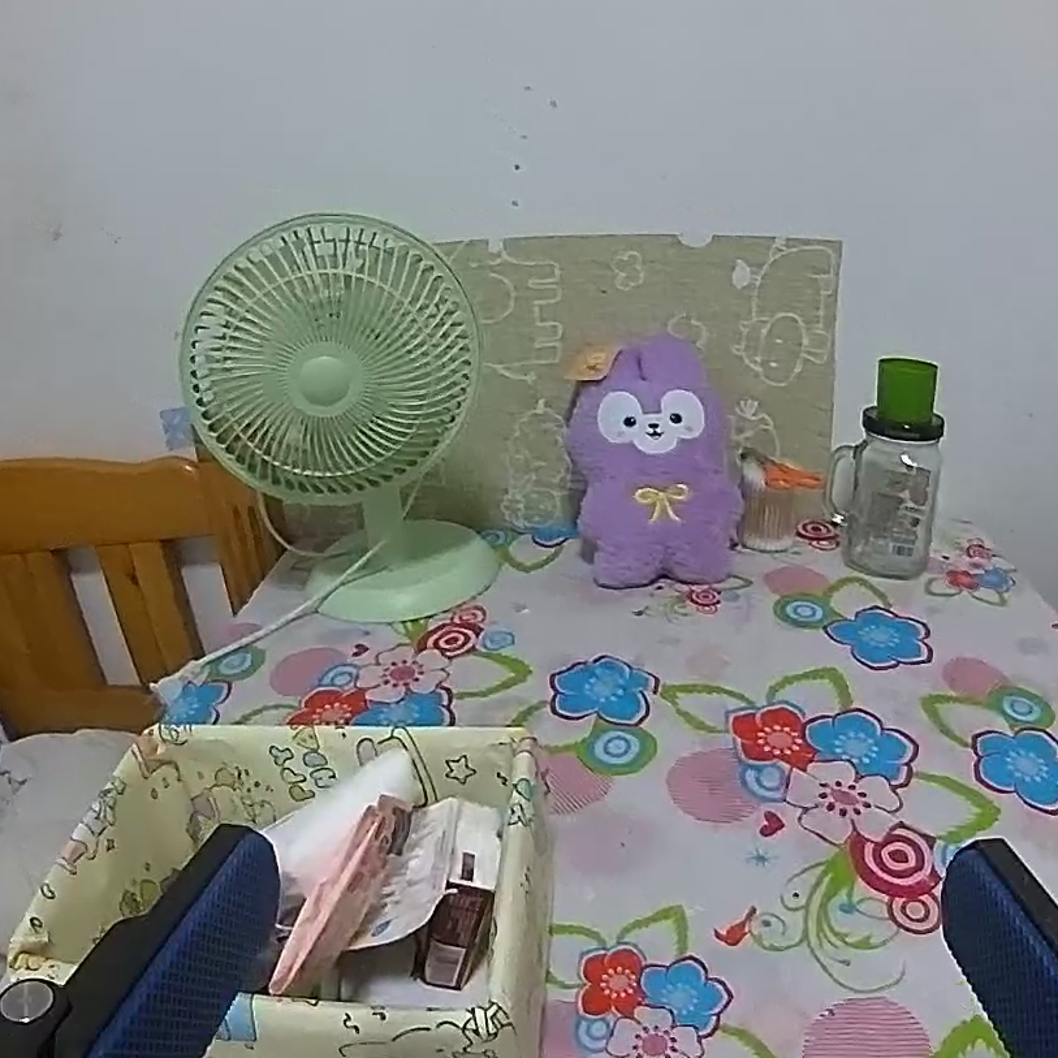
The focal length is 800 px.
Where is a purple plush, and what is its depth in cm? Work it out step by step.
Position in the image: (650, 424)
Endpoints: (581, 475), (728, 452)
Size in the image = √((728 - 581)² + (475 - 452)²) = 149 px
True size ≈ 12.7 cm
Depth = focal length × true size / size in the image = 800 × 12.7 / 149 = 68.2 cm
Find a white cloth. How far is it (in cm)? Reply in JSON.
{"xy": [43, 784], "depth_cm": 58.0}
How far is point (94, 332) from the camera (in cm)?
67.3
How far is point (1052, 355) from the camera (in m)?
0.715
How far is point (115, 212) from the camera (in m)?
0.618
